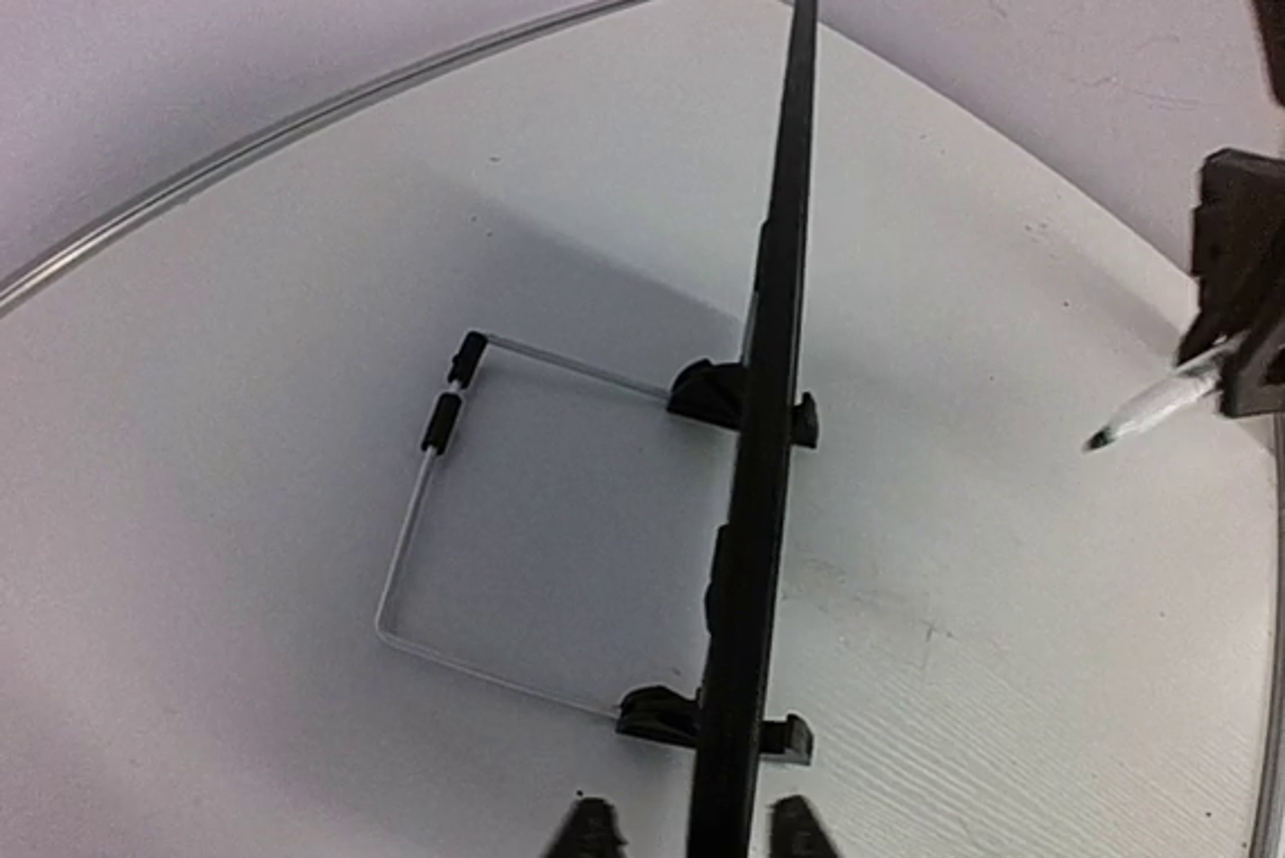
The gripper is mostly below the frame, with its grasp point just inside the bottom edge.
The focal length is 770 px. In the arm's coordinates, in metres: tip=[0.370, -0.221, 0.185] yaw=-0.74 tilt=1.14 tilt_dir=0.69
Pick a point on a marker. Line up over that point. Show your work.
Marker: at (1193, 381)
Going straight down, the gripper lands at: (704, 822)
Offset right in the picture: about 0.121 m
Offset up in the picture: about 0.094 m
Picture right, in the arm's axes = (cos(yaw), sin(yaw)) = (cos(-0.74), sin(-0.74)) = (0.738, -0.674)
Picture up, in the arm's axes = (-sin(yaw), cos(yaw)) = (0.674, 0.738)
Move = offset right * picture right + offset up * picture up = 0.121 * (0.738, -0.674) + 0.094 * (0.674, 0.738) = (0.153, -0.012) m
Goal = tip + move = (0.370, -0.221) + (0.153, -0.012) = (0.523, -0.233) m
Length of the move = sqrt(0.153^2 + (-0.012)^2) = 0.153 m
Lined up before the move (within 0.02 m)? 0.153 >= 0.02, so no
